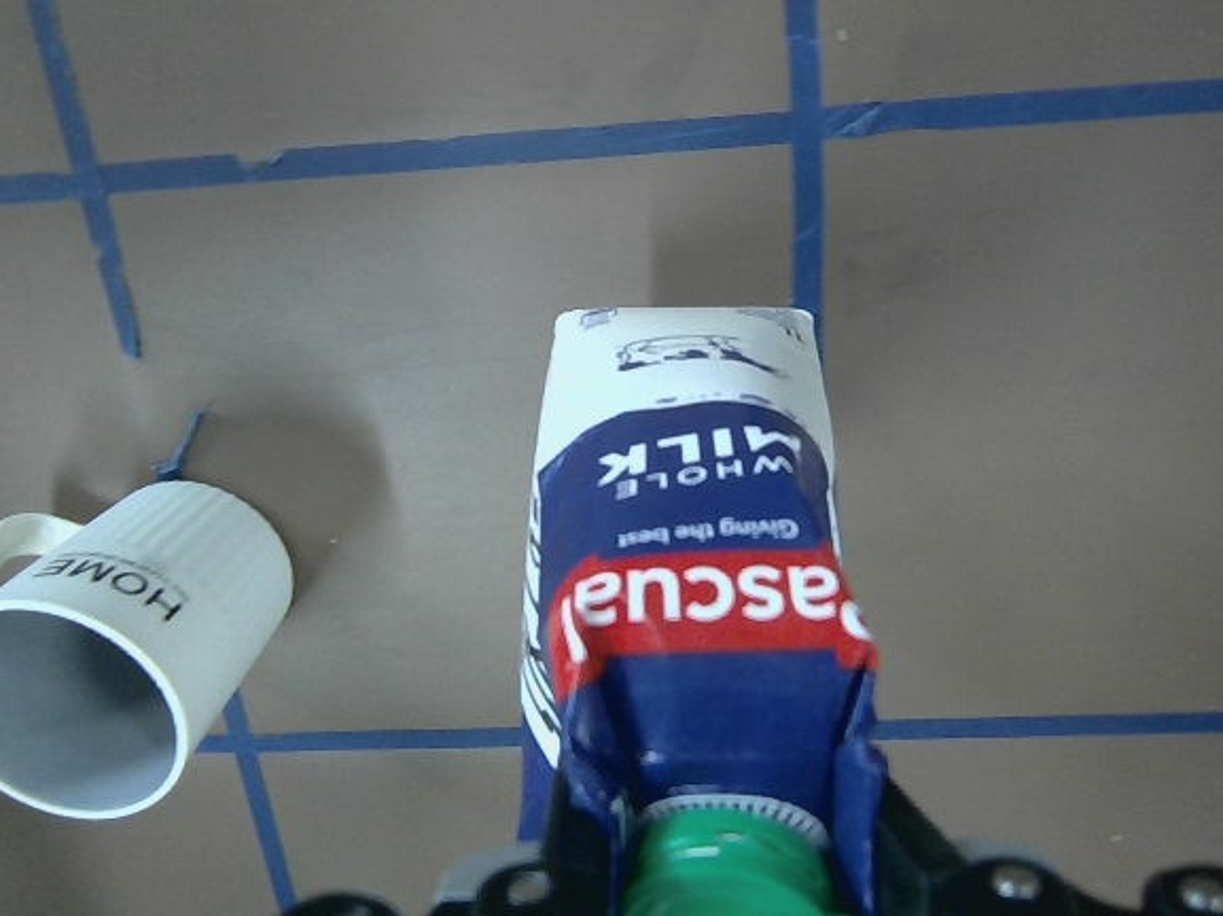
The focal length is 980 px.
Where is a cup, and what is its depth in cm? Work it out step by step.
Location: (100, 662)
Opposite edges: (127, 499), (127, 815)
Apparent span = 815 - 499 = 316 px
True span: about 10.9 cm
Depth = focal length * true span / apparent span = 980 * 10.9 / 316 = 33.8 cm
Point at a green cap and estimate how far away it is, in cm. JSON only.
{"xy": [721, 876], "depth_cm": 12.4}
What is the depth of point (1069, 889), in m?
0.110
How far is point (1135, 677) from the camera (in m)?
0.388
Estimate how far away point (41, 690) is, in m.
0.344
